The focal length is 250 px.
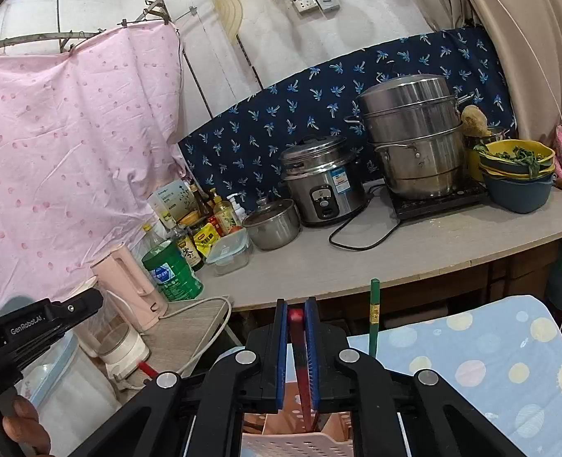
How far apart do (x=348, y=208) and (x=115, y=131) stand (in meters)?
0.934

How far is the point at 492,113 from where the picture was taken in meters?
0.610

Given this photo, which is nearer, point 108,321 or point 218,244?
point 108,321

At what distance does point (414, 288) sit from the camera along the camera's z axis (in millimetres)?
568

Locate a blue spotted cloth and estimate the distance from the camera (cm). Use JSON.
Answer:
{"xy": [479, 379], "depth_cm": 22.5}

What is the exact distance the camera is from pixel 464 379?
0.241 metres

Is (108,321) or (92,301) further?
(108,321)

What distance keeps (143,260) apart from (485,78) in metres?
1.307

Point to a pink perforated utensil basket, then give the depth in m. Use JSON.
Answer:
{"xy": [294, 447], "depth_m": 0.192}

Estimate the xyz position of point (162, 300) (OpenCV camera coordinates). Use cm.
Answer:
(-36.3, 21.2, 69.4)

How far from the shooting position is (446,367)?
276 mm

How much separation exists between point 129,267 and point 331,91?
0.886 m

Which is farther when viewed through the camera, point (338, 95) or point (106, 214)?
point (338, 95)

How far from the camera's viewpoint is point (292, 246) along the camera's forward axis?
2.600 ft

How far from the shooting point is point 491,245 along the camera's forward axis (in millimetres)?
404

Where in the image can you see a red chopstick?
[299, 363]

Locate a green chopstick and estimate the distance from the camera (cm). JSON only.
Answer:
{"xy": [374, 318], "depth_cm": 19.8}

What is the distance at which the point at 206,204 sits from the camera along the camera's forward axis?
1.068m

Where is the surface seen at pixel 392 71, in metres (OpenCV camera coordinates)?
(0.399, -0.590, 0.751)

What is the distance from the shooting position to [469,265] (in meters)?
0.407

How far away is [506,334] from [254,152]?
3.469 feet
